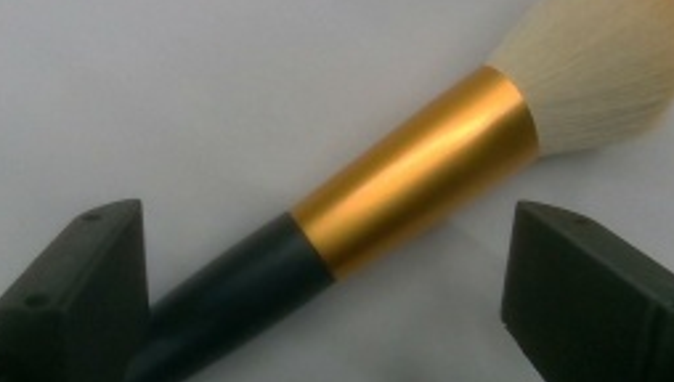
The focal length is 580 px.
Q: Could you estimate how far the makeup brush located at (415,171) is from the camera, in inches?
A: 4.3in
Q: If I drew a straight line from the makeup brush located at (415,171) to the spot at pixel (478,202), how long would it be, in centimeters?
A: 2.6cm
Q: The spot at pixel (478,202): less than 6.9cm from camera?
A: No
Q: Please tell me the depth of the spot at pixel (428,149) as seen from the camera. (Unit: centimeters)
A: 10.9cm
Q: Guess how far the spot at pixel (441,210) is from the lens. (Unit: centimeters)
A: 11.3cm
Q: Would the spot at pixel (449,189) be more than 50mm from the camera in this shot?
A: Yes
